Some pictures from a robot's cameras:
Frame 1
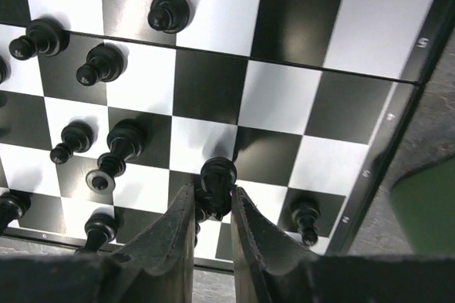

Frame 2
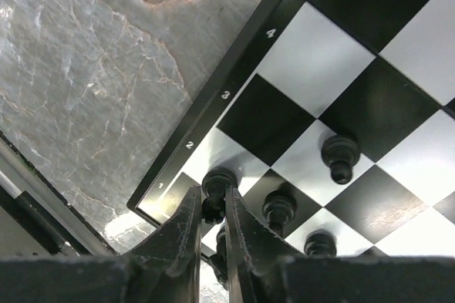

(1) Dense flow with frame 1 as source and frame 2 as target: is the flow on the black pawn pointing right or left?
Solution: Right
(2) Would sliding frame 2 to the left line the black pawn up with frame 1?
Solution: Yes
